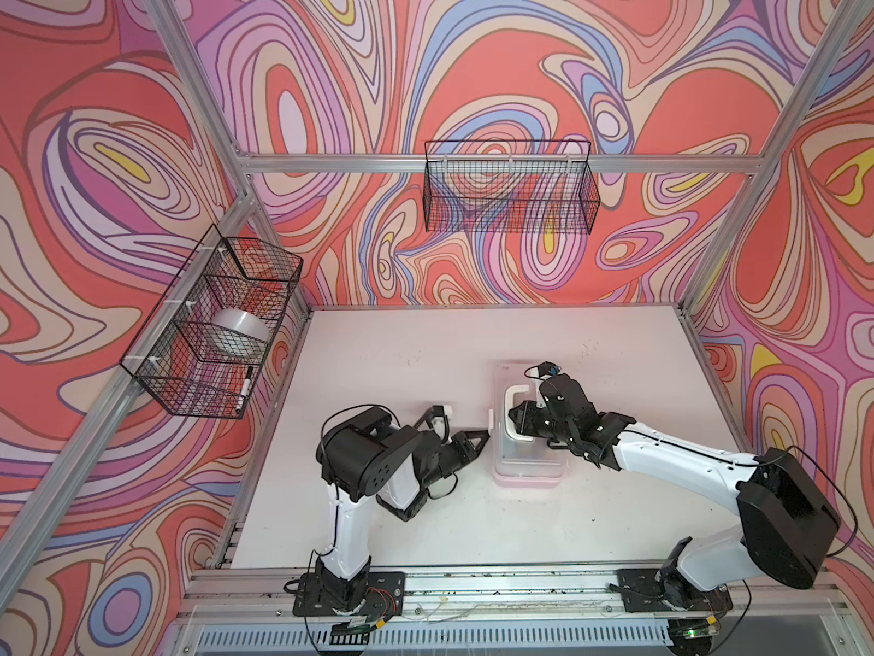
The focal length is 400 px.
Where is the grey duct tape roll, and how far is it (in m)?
(247, 323), 0.751 m
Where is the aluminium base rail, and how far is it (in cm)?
(464, 608), 73.6 cm
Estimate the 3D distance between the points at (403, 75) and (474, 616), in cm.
105.7
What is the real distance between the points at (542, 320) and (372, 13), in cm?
84.1
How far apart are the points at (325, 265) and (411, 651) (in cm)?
94.9
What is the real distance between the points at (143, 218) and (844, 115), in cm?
127.1
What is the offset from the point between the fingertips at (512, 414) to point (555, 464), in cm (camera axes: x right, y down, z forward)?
8.2, 8.9, -6.2
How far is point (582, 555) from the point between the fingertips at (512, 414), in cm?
30.7
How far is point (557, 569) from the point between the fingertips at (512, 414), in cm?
31.0
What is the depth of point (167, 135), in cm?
73.2
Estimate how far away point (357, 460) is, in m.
0.526
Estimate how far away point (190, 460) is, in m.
0.783
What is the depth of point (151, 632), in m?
0.670
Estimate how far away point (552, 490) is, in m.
0.874
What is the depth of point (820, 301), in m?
0.785
